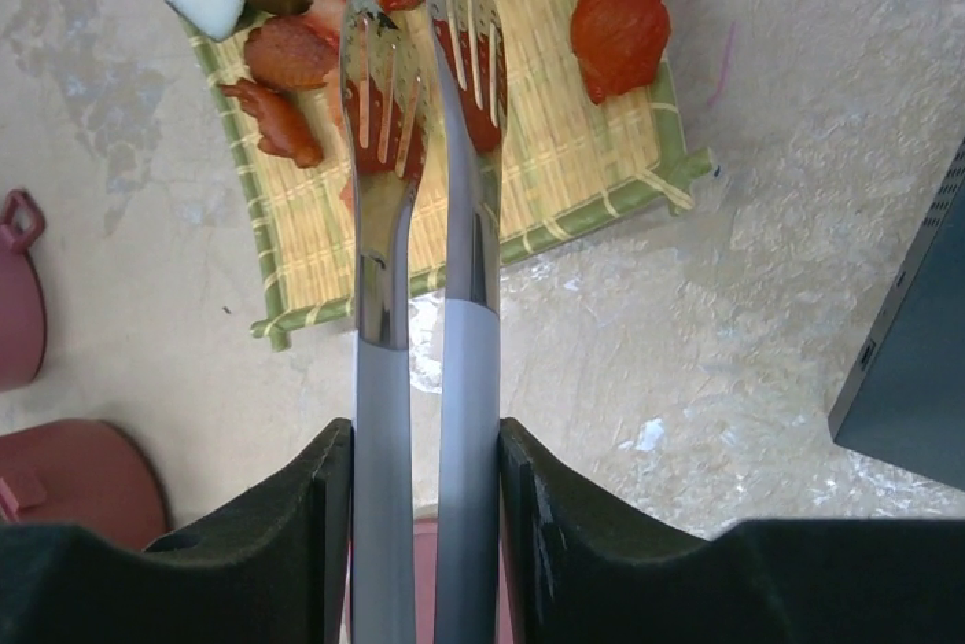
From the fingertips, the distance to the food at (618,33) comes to 150 mm.
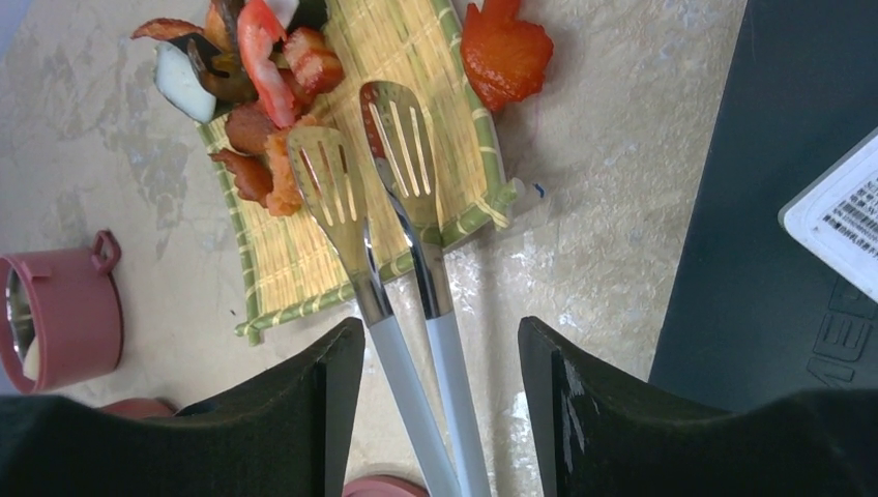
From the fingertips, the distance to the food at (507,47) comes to 125 mm.
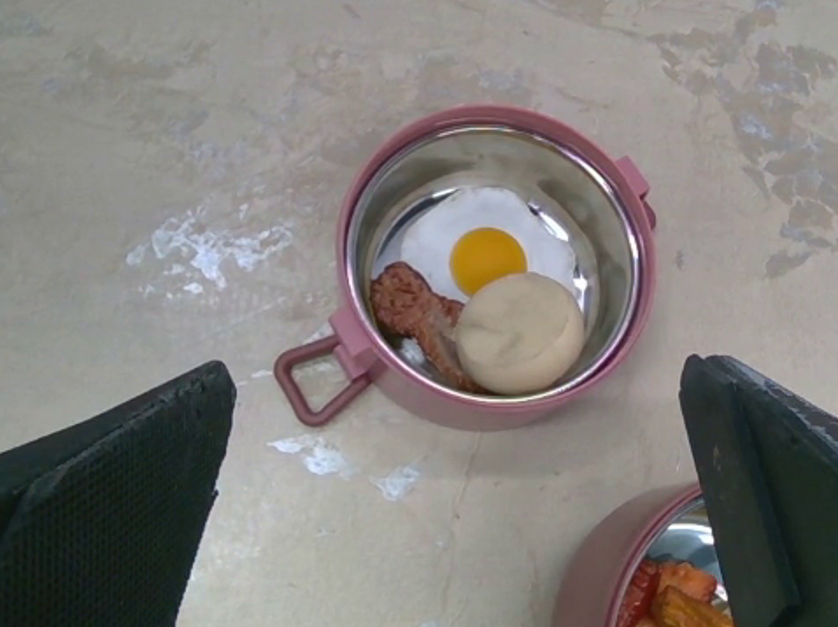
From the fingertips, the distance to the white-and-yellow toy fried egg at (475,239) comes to 246 mm.
